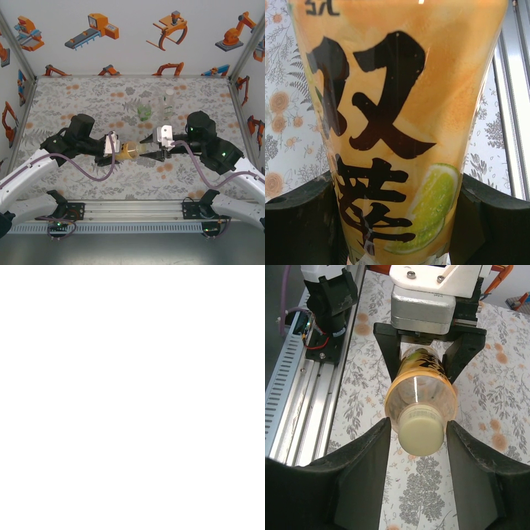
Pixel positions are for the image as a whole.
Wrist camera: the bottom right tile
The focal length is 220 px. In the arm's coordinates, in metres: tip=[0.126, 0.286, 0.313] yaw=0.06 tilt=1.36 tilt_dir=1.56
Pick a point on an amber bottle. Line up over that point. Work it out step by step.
Amber bottle: at (421, 394)
Spot straight below the gripper: (417, 424)
Offset right in the picture ≈ 0.004 m
Offset up in the picture ≈ 0.027 m
Picture right, in the arm's axes = (cos(yaw), sin(yaw)) = (cos(0.06), sin(0.06)) = (0.998, 0.060)
Picture up, in the arm's axes = (-sin(yaw), cos(yaw)) = (-0.060, 0.998)
Move = offset right × picture right + offset up × picture up = 0.004 × (0.998, 0.060) + 0.027 × (-0.060, 0.998) = (0.002, 0.027) m
New position = tip + move = (0.126, 0.286) + (0.002, 0.027) = (0.128, 0.313) m
Distance to move = √(0.002² + 0.027²) = 0.027 m
Lined up already (within 0.02 m)? 0.027 ≥ 0.02, so no
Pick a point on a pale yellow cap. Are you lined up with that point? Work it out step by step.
Pale yellow cap: at (421, 434)
Spot straight below the gripper: (417, 424)
Offset right in the picture ≈ 0.001 m
Offset up in the picture ≈ -0.007 m
Picture right, in the arm's axes = (cos(yaw), sin(yaw)) = (cos(0.06), sin(0.06)) = (0.998, 0.060)
Picture up, in the arm's axes = (-sin(yaw), cos(yaw)) = (-0.060, 0.998)
Move = offset right × picture right + offset up × picture up = 0.001 × (0.998, 0.060) + (-0.007) × (-0.060, 0.998) = (0.001, -0.007) m
New position = tip + move = (0.126, 0.286) + (0.001, -0.007) = (0.127, 0.279) m
Distance to move = √(0.001² + (-0.007)²) = 0.007 m
Lined up (within 0.02 m)? 0.007 < 0.02, so yes
